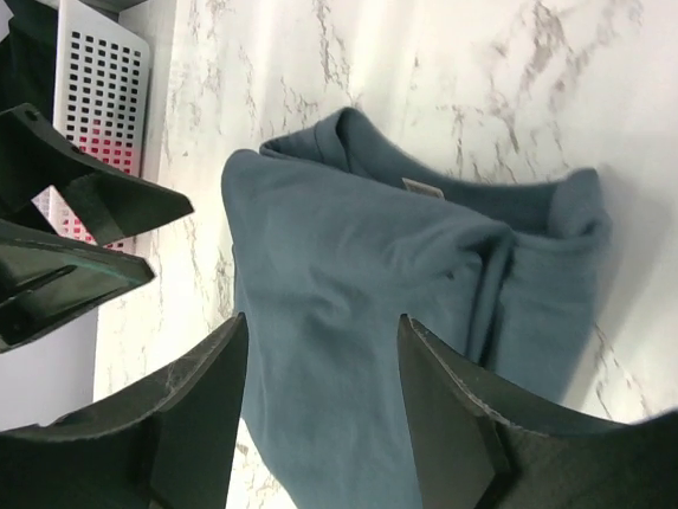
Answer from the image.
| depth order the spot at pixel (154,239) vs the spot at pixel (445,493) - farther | The spot at pixel (154,239). |
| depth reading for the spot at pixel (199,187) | 0.455 m. |
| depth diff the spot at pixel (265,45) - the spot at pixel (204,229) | -0.082 m. |
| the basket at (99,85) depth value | 0.504 m. |
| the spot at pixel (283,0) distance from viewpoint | 0.348 m. |
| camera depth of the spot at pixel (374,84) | 0.277 m. |
